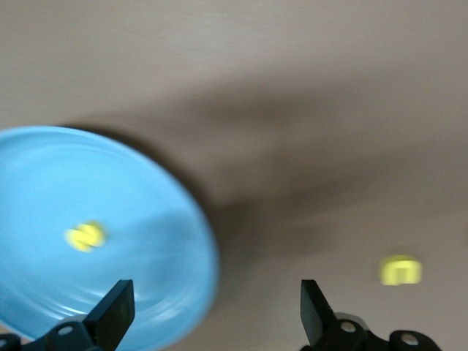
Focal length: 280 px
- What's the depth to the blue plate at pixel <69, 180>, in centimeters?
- About 20.1 centimeters
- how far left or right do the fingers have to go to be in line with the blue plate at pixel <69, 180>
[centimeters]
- Left: 10.9 centimeters
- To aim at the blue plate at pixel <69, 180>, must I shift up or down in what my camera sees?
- Up
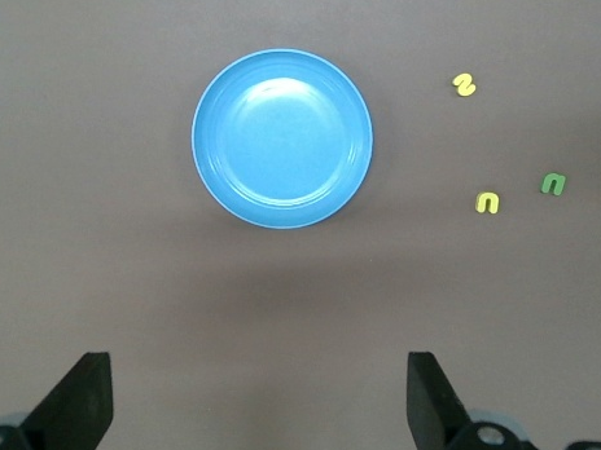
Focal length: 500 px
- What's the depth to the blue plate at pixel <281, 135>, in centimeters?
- About 56.5 centimeters
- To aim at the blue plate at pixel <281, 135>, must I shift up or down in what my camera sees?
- Up
